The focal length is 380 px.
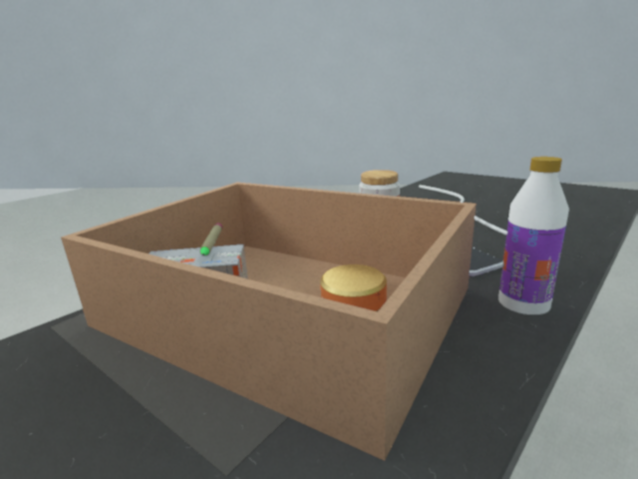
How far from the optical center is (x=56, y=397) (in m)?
0.371

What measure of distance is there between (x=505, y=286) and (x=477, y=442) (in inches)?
8.92

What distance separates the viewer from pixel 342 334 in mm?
269

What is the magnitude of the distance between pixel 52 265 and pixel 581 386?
2.605 meters

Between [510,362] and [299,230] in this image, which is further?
[299,230]

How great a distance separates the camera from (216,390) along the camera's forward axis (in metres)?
0.367

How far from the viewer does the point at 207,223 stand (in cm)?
62.2

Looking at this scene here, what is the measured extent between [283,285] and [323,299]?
28.2 cm

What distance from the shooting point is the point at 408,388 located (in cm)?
31.9

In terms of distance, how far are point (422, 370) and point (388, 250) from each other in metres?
0.229

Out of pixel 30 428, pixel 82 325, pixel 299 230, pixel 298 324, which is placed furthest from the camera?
pixel 299 230

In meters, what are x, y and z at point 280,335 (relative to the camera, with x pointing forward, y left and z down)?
(0.303, 0.030, 0.076)

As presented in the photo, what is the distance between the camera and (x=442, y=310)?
0.395 metres

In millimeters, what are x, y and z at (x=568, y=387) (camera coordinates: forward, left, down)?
(1152, -749, 444)

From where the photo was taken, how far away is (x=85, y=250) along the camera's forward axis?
1.393ft

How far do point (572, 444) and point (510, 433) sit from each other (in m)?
0.903

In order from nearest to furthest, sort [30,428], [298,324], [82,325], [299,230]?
[298,324] → [30,428] → [82,325] → [299,230]

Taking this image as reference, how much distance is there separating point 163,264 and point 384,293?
259 millimetres

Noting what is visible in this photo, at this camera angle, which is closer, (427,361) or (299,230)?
(427,361)

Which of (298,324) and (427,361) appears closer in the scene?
(298,324)

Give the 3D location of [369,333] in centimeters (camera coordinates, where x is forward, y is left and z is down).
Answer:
(25.6, -3.4, 6.3)

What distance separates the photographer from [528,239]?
43.3 cm

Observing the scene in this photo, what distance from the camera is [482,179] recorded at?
1.129 metres
